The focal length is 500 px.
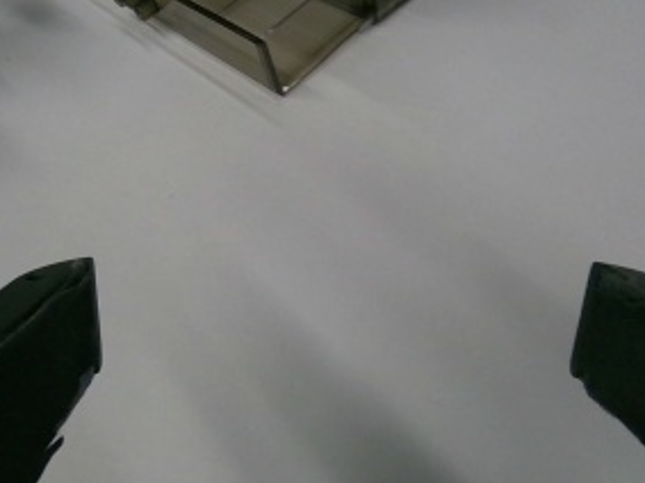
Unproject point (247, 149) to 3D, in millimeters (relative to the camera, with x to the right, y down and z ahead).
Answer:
(-34, -41, 217)

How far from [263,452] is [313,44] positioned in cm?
17.7

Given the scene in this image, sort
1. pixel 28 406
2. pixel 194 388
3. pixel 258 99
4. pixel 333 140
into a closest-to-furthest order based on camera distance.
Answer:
1. pixel 28 406
2. pixel 194 388
3. pixel 333 140
4. pixel 258 99

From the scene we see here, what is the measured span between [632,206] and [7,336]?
18.5 centimetres

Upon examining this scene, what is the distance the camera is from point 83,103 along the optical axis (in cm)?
25.5

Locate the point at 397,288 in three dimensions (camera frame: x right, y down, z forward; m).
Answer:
(0.025, 0.016, 0.172)

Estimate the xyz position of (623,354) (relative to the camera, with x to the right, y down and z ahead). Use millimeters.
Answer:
(48, 18, 82)

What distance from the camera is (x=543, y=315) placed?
0.16m

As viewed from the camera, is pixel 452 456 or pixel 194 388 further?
pixel 194 388

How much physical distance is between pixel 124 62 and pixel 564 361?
0.835 feet

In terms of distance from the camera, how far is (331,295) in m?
0.17

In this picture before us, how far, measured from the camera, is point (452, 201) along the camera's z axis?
186 mm

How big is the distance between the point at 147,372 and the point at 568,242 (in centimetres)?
15.0

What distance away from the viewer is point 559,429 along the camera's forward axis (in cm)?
14.2

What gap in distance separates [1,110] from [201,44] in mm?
121

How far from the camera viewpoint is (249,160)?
0.699ft

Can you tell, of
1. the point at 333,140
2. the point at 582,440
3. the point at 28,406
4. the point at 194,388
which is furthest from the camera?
the point at 333,140

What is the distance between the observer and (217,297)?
18.1 cm

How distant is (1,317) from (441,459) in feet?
0.40

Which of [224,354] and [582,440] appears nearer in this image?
[582,440]

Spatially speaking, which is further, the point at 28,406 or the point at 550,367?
the point at 550,367

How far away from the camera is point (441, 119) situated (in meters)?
0.21

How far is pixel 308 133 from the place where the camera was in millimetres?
216
